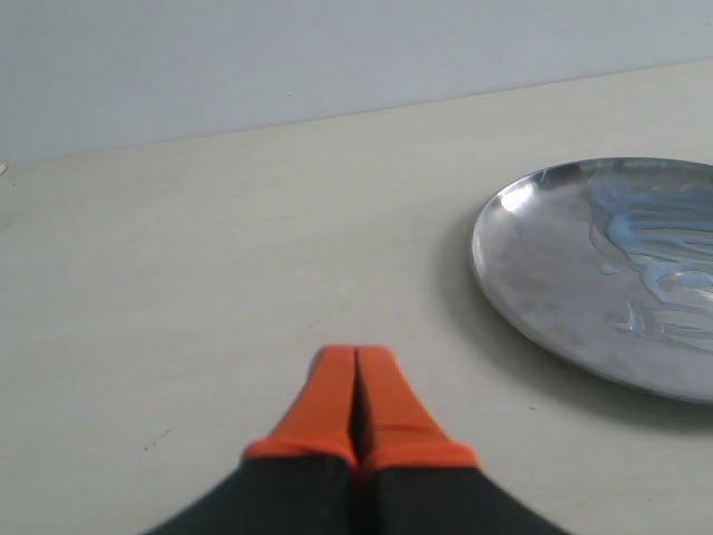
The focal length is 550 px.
Which one is more in the foreground, point column 113, row 204 or the steel plate seen at column 535, row 256?
The steel plate seen at column 535, row 256.
Pick the nearer of point column 611, row 91 and point column 399, row 495.
Point column 399, row 495.
What distance separates point column 566, row 18 from the camera?
Roughly 24.6 inches.
